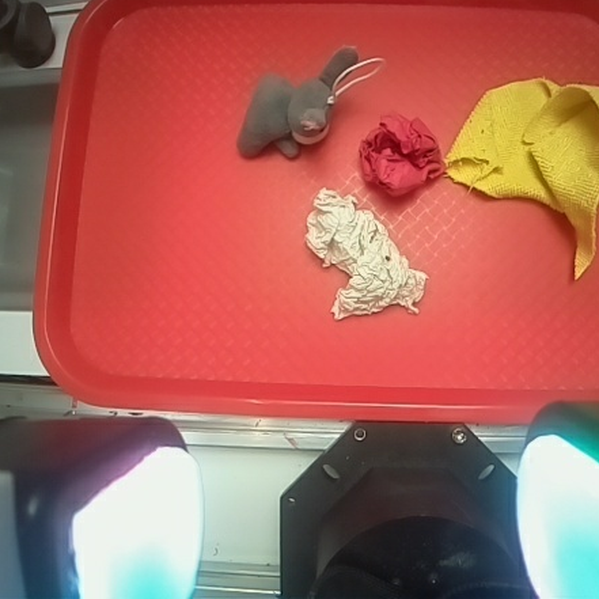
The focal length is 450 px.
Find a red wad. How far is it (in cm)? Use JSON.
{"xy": [401, 154], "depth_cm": 27.1}
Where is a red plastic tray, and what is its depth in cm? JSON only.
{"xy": [178, 288], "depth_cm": 29.6}
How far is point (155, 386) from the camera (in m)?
0.285
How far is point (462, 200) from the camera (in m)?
0.296
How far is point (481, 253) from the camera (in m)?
0.292
